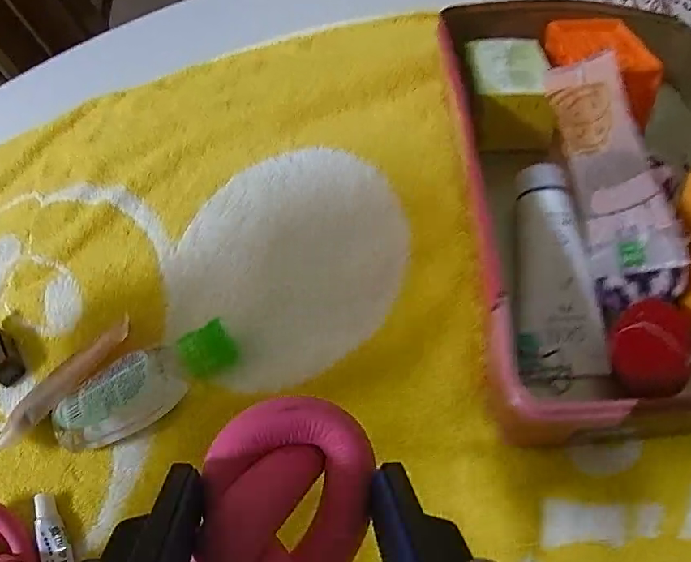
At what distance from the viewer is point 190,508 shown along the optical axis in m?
0.09

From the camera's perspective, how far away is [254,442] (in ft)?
0.35

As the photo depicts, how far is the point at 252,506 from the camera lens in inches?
3.75

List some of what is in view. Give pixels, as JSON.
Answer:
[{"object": "pink knotted tube", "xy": [287, 511]}, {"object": "pink box", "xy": [538, 151]}]

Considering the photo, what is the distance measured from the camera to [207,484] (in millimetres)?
102

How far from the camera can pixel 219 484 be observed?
102 mm
